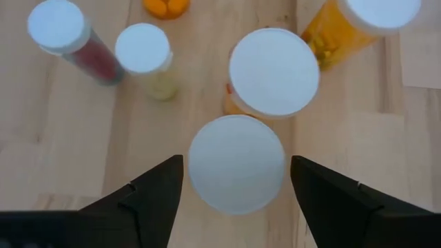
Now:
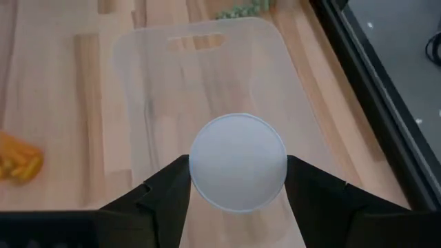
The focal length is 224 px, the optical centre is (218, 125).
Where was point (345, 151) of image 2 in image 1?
out of view
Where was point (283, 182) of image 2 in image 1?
on the gripper
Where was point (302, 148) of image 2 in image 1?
out of view
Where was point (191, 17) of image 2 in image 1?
out of view
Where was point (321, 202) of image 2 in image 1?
on the gripper
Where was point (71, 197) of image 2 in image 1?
[369, 99]
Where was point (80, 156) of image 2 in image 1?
[377, 58]
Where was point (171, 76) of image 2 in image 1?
out of view
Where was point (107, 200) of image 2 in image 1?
[405, 113]
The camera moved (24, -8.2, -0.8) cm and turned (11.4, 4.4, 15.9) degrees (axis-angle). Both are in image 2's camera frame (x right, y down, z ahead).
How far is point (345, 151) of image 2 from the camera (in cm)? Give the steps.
In image 1: out of view, so can't triangulate
Depth by eye ≈ 24.3 cm
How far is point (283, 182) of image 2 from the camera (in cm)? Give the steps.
In image 1: it moves with the camera, so can't triangulate
Depth by eye ≈ 10.2 cm
